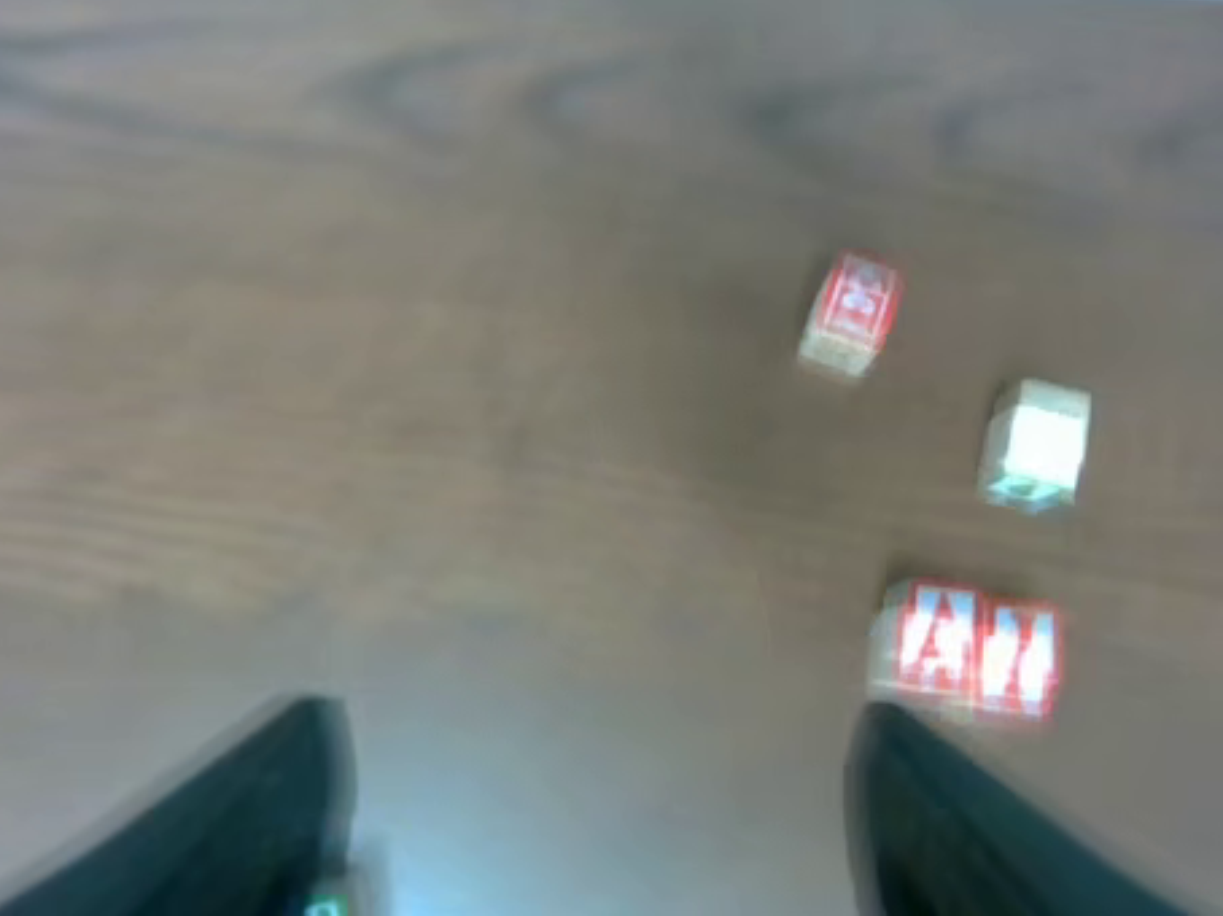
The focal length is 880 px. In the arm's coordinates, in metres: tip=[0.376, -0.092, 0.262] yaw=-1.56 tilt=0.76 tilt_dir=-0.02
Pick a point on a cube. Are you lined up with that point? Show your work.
Cube: pixel (1035, 435)
Going straight down, the gripper lands at: (564, 716)
Error right in the image: about 0.189 m
Error up in the image: about 0.111 m
Image right, in the arm's axes = (cos(yaw), sin(yaw)) = (cos(-1.56), sin(-1.56)) = (0.011, -1.000)
Image up, in the arm's axes = (-sin(yaw), cos(yaw)) = (1.000, 0.011)
Move = error right * image right + error up * image up = 0.189 * (0.011, -1.000) + 0.111 * (1.000, 0.011) = (0.113, -0.188) m
New position = tip + move = (0.376, -0.092) + (0.113, -0.188) = (0.489, -0.280) m
Length of the move = sqrt(0.113^2 + (-0.188)^2) = 0.219 m
Lined up (within 0.02 m)? 0.219 >= 0.02, so no
